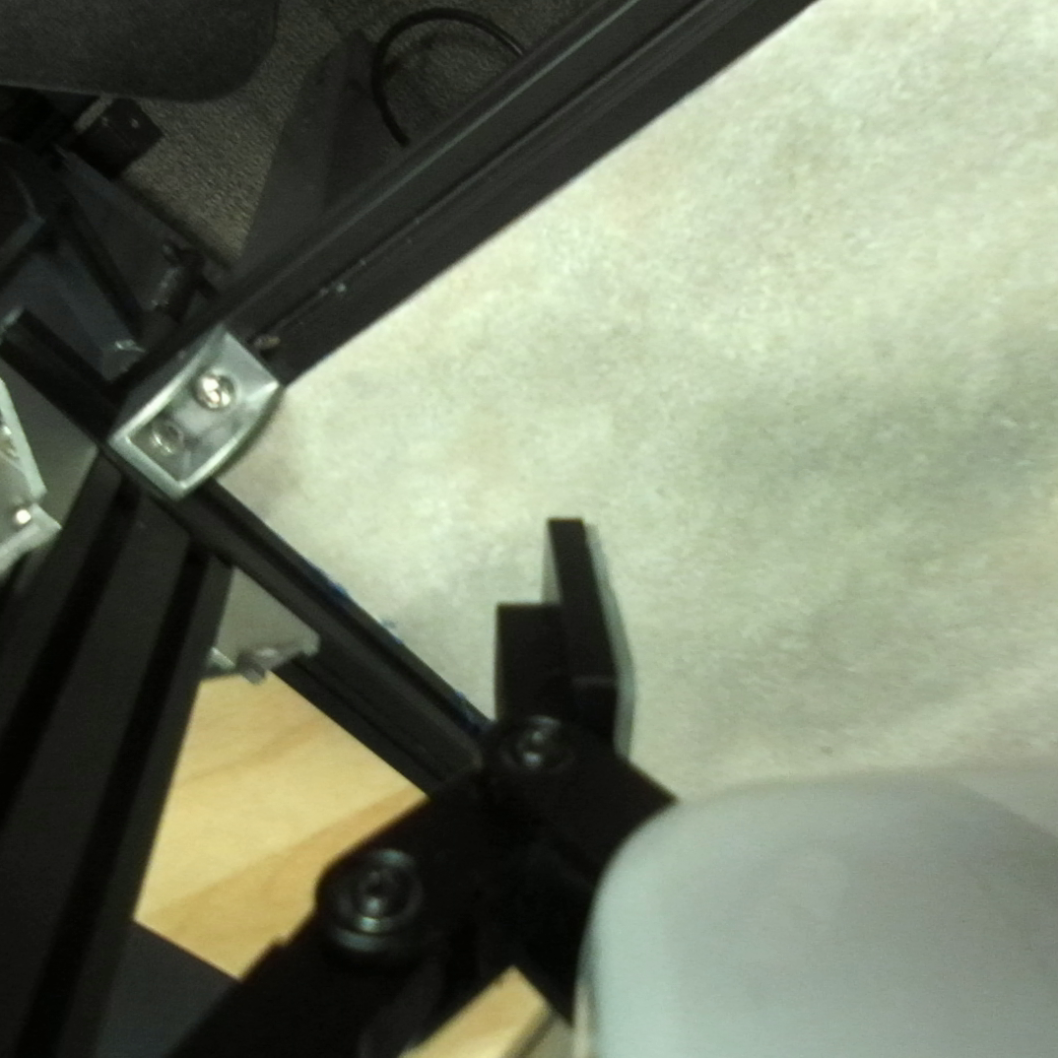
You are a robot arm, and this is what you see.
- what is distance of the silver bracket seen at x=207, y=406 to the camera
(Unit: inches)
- 8.9 inches
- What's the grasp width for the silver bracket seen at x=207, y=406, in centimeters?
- 2.2 centimeters
